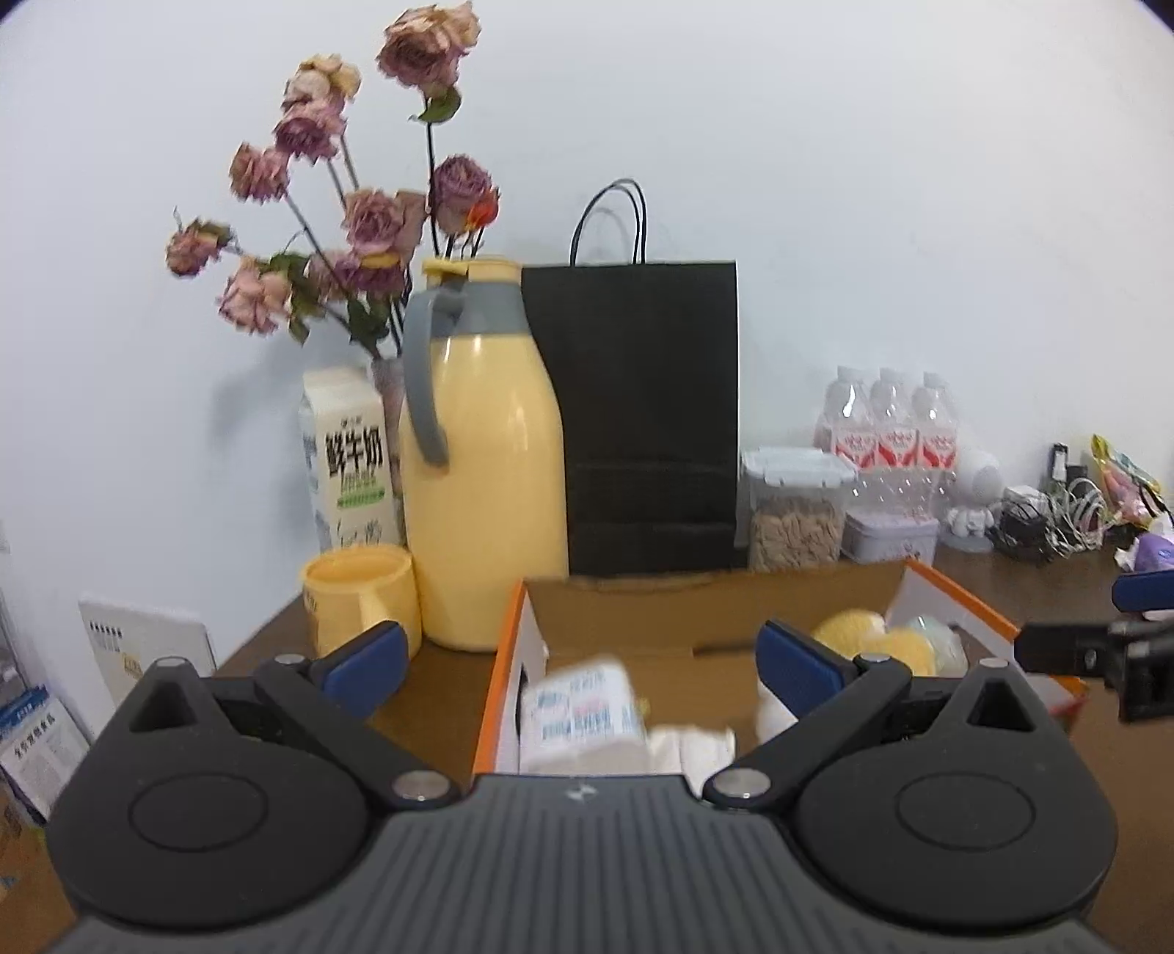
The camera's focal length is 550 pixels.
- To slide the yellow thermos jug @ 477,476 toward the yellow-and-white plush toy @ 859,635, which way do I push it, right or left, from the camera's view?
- Right.
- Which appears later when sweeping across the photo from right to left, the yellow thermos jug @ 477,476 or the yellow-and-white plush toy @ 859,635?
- The yellow thermos jug.
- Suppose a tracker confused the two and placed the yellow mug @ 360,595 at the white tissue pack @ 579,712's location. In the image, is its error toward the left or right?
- Right.
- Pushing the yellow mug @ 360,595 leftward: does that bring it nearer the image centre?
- No.
